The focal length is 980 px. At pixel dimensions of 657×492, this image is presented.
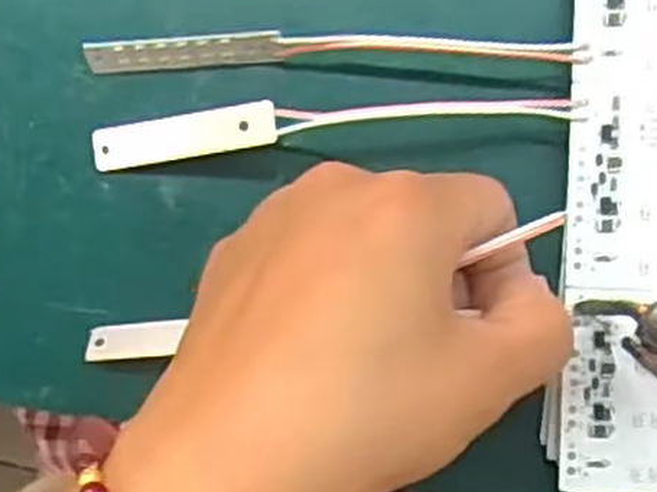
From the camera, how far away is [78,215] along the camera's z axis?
0.984ft

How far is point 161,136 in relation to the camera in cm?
29.1

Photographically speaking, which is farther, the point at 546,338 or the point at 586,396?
the point at 586,396

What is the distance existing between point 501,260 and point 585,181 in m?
0.034

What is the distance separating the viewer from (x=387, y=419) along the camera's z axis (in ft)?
0.704

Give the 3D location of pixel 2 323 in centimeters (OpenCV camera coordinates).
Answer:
(-10.2, 2.4, 30.2)

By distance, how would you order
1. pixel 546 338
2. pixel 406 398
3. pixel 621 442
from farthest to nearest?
1. pixel 621 442
2. pixel 546 338
3. pixel 406 398

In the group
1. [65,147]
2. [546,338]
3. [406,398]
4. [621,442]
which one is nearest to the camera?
[406,398]

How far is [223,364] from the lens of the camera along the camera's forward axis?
220 millimetres

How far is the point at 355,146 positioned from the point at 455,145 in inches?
1.17

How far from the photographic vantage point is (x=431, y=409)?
0.715 ft

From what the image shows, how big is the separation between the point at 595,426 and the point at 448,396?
74 millimetres

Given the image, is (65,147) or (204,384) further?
(65,147)

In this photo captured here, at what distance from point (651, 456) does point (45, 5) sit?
0.224 meters

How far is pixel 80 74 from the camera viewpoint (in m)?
0.301

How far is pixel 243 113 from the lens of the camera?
0.280 metres

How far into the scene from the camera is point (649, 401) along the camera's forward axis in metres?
0.274

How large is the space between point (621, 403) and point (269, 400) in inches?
4.48

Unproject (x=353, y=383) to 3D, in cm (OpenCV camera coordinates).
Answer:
(0.5, 3.0, 21.4)

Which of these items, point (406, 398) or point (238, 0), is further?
point (238, 0)

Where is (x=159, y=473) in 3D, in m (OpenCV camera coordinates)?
(-0.037, 0.050, 0.211)

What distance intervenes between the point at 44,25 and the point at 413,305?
158 millimetres

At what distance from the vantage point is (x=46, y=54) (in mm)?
303
